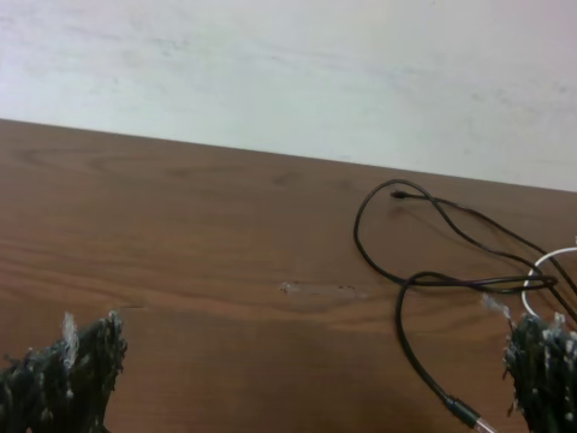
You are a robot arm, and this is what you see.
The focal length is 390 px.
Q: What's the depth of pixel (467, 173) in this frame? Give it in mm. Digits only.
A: 631
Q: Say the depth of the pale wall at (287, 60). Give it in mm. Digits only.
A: 549
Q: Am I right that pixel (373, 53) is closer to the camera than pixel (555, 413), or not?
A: no
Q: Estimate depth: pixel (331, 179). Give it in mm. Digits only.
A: 565
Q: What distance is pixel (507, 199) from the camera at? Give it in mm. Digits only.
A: 588
